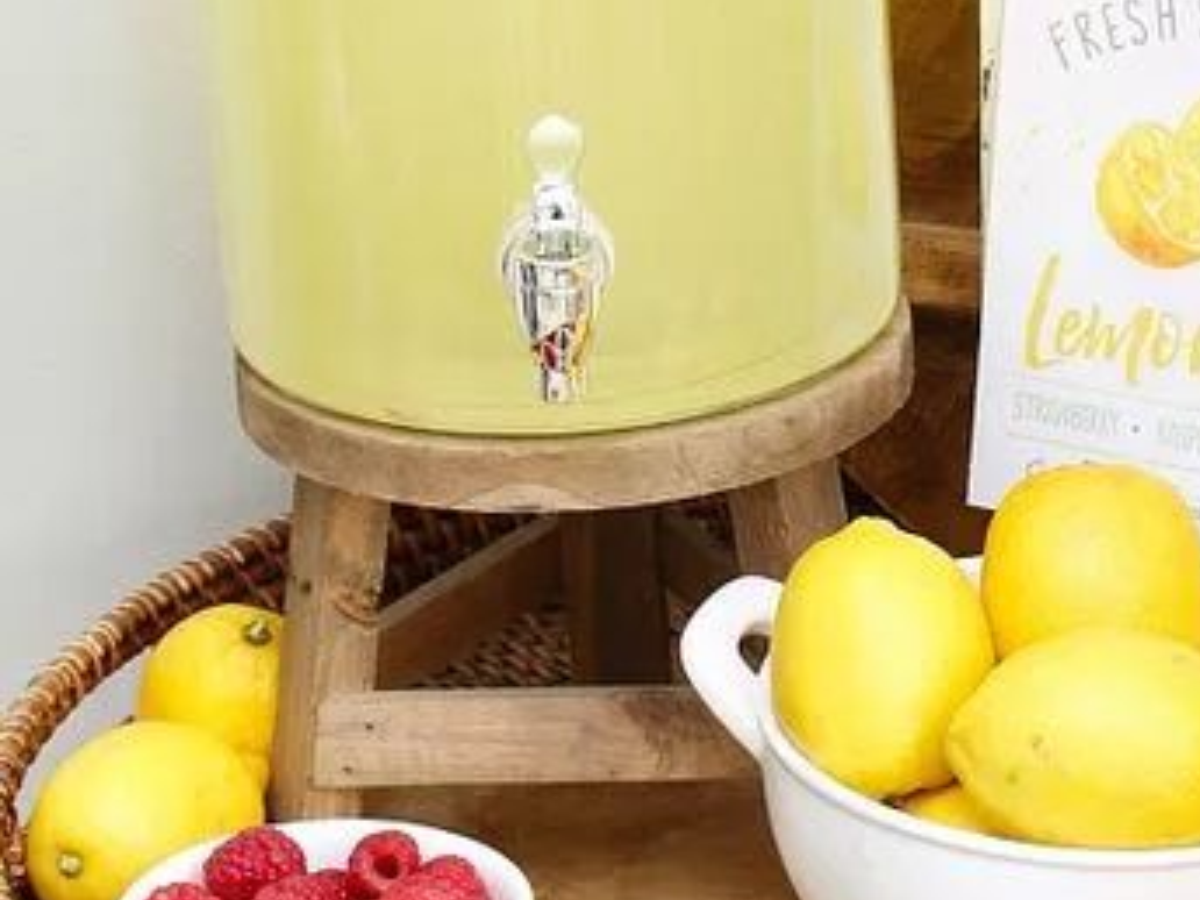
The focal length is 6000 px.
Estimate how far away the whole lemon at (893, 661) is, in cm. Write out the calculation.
Edges: (880, 519), (880, 801)
True size ≈ 7.2 cm
Apparent size = 801 − 519 = 282 px
Distance from the camera = focal length × true size ÷ apparent size = 6000 × 7.2 ÷ 282 = 153.2 cm
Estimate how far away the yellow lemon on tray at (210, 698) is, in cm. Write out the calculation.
Edges: (264, 609), (264, 782)
True size ≈ 4.9 cm
Apparent size = 782 − 609 = 173 px
Distance from the camera = focal length × true size ÷ apparent size = 6000 × 4.9 ÷ 173 = 169.9 cm
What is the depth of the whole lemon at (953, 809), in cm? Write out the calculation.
Edges: (903, 804), (996, 833)
True size ≈ 2.5 cm
Apparent size = √((996 − 903)² + (833 − 804)²) = 97 px
Distance from the camera = focal length × true size ÷ apparent size = 6000 × 2.5 ÷ 97 = 154.6 cm
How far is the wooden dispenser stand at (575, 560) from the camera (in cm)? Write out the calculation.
Edges: (236, 384), (913, 384)
True size ≈ 18.4 cm
Apparent size = 913 − 236 = 677 px
Distance from the camera = focal length × true size ÷ apparent size = 6000 × 18.4 ÷ 677 = 163.1 cm
